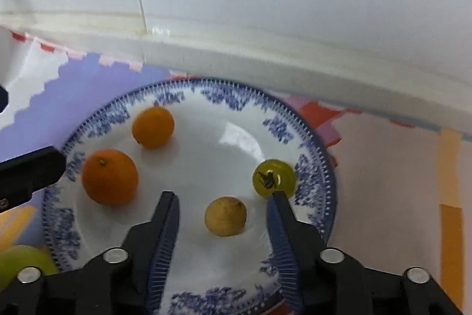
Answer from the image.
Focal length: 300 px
Operator: Can I get the width of the small brownish-yellow fruit located at (225, 215)? Tell me briefly.
Robot: The small brownish-yellow fruit located at (225, 215) measures 2.6 centimeters across.
Operator: How far does the big yellow-green fruit located at (6, 263) sit from the plate located at (230, 127)? Answer in a sentence.
Robot: The big yellow-green fruit located at (6, 263) lies at a distance from the plate located at (230, 127) of about 20.0 centimeters.
Operator: Report the depth value at the small brownish-yellow fruit located at (225, 215). Answer in a sentence.
Robot: In camera coordinates, the small brownish-yellow fruit located at (225, 215) has a depth of 17.7 centimeters.
Operator: what is distance of the plate located at (230, 127) to the camera
Tell me briefly.
Robot: The depth of the plate located at (230, 127) is 25.2 centimeters.
Operator: The big yellow-green fruit located at (6, 263) — depth? Answer in a sentence.
Robot: From the look of it, the big yellow-green fruit located at (6, 263) is 12.6 centimeters from the camera.
